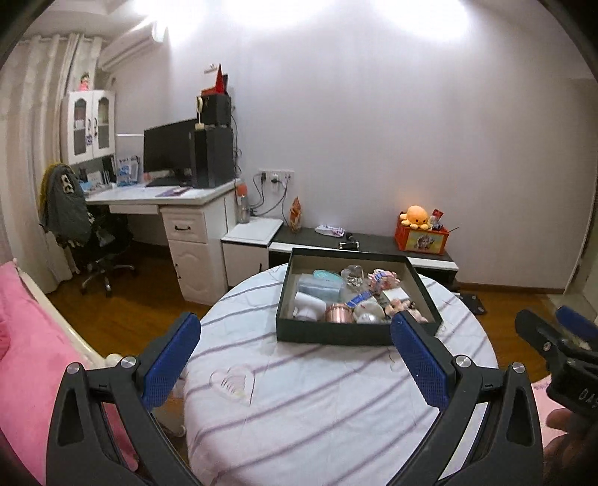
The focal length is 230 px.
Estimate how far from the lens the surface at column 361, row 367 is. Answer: around 30.2 centimetres
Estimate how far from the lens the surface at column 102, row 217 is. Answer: around 126.3 centimetres
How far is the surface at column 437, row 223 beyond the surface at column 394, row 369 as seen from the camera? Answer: around 104.1 centimetres
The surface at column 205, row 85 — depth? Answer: around 107.9 centimetres
